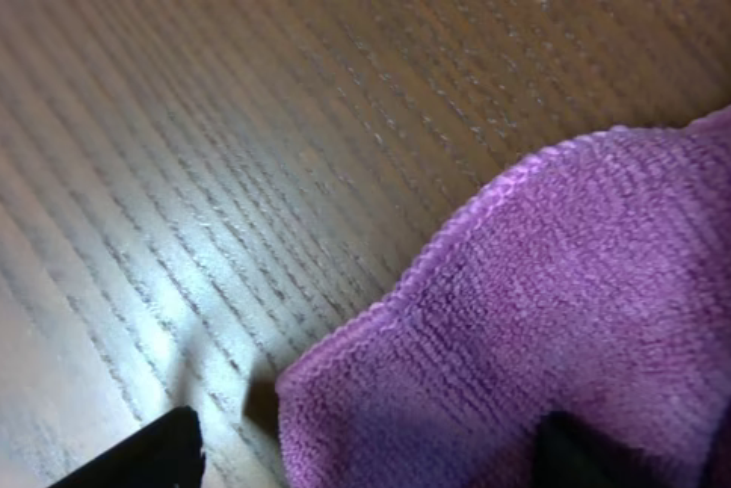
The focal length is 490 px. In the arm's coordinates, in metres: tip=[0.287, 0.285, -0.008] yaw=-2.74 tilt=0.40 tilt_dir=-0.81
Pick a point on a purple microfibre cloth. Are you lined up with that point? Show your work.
Purple microfibre cloth: at (624, 295)
Spot straight below the gripper: (370, 437)
Offset right in the picture: about 0.047 m
Offset up in the picture: about 0.030 m
Picture right, in the arm's axes = (cos(yaw), sin(yaw)) = (cos(-2.74), sin(-2.74)) = (-0.920, -0.391)
Picture up, in the arm's axes = (-sin(yaw), cos(yaw)) = (0.391, -0.920)
Move = offset right * picture right + offset up * picture up = 0.047 * (-0.920, -0.391) + 0.030 * (0.391, -0.920) = (-0.032, -0.046) m
New position = tip + move = (0.287, 0.285) + (-0.032, -0.046) = (0.255, 0.239) m
Distance to move = sqrt((-0.032)^2 + (-0.046)^2) = 0.056 m
Lined up (within 0.02 m)? 0.056 >= 0.02, so no
